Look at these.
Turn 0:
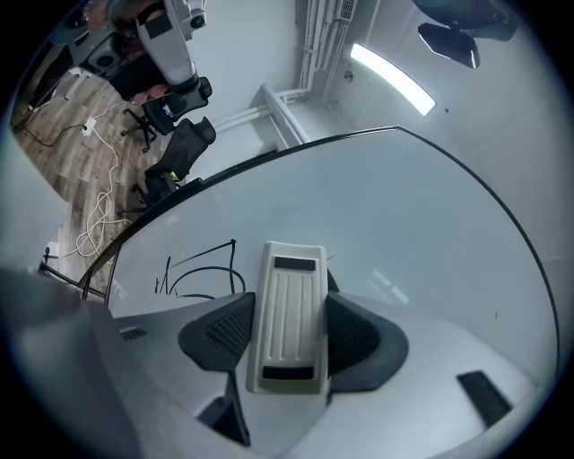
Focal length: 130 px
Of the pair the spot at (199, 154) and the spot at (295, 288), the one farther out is the spot at (199, 154).
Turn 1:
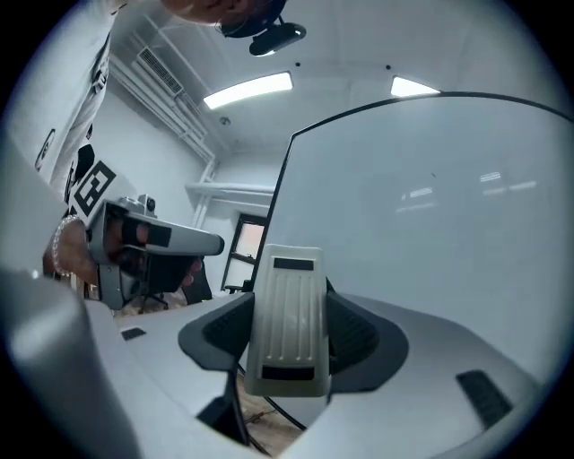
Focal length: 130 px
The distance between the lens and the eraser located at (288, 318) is 82 mm.
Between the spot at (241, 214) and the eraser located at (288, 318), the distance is 2762 mm.
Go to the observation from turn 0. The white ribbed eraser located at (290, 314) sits 82 mm from the camera.
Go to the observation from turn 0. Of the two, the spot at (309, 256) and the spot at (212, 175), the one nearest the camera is the spot at (309, 256).
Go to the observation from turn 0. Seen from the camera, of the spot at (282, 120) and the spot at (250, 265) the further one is the spot at (282, 120).
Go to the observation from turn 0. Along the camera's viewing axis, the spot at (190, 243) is 175 mm out.
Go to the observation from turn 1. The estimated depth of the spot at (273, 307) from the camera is 86 mm.
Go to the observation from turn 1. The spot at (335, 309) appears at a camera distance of 75 mm.
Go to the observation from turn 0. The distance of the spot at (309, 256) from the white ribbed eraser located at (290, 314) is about 43 mm.
